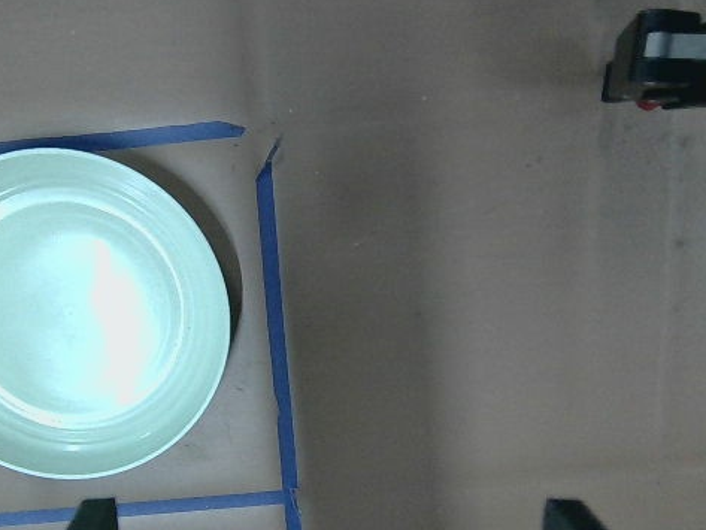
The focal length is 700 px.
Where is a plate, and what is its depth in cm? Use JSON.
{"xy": [60, 312], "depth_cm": 42.2}
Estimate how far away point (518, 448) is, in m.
0.45
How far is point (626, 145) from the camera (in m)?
0.40
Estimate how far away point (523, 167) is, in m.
0.41
